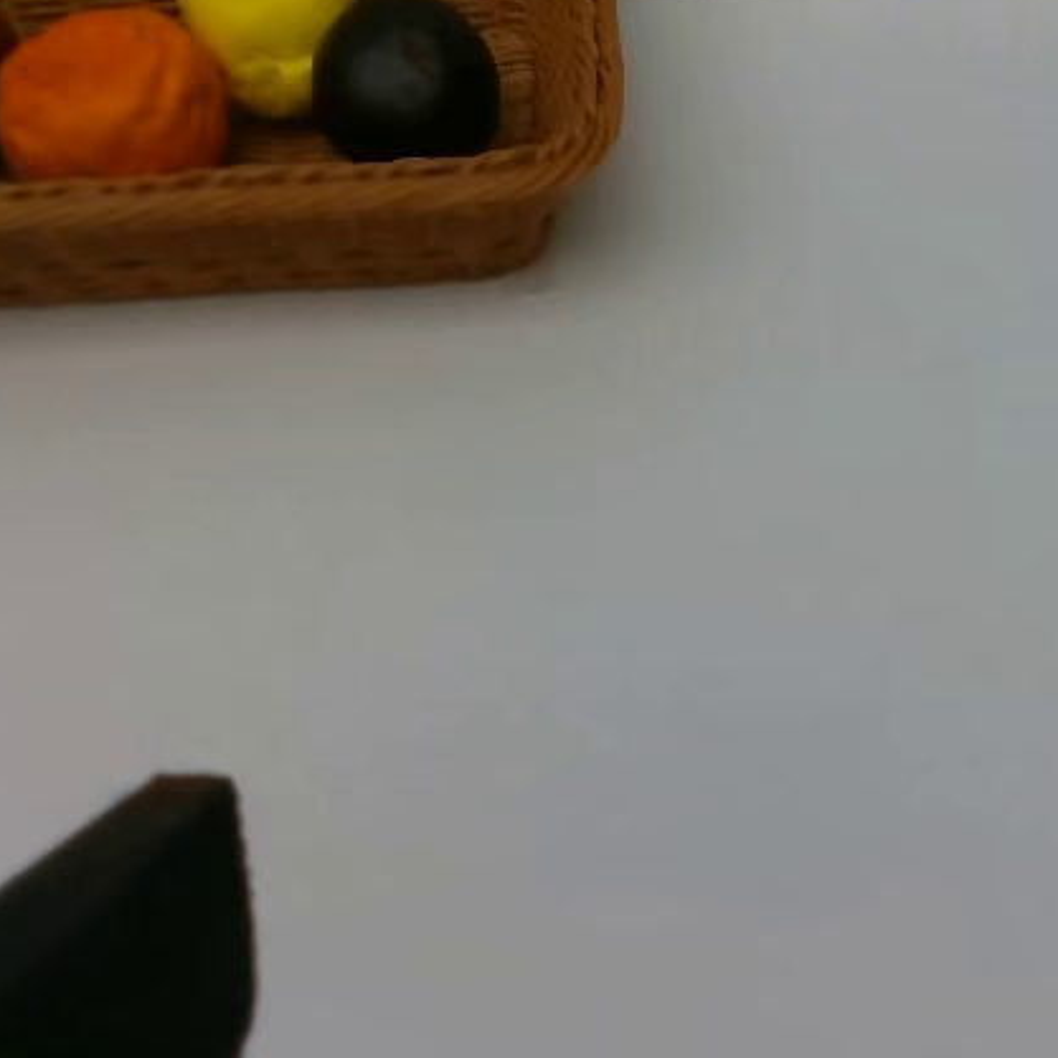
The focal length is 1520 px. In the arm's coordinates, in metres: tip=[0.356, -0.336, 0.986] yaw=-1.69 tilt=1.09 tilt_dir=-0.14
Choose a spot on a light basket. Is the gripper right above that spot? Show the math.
Light basket: pixel (252, 247)
Going straight down, the gripper lands: below the picture
Gap right in the picture ~ -0.159 m
Gap up in the picture ~ 0.320 m
Picture right, in the arm's axes = (cos(yaw), sin(yaw)) = (cos(-1.69), sin(-1.69)) = (-0.119, -0.993)
Picture up, in the arm's axes = (-sin(yaw), cos(yaw)) = (0.993, -0.119)
Move = gap right * picture right + gap up * picture up = -0.159 * (-0.119, -0.993) + 0.320 * (0.993, -0.119) = (0.337, 0.120) m
Target = tip + move = (0.356, -0.336) + (0.337, 0.120) = (0.693, -0.216) m
Length of the move = sqrt(0.337**2 + 0.120**2) = 0.358 m
Lined up (within 0.02 m)? 0.358 >= 0.02, so no
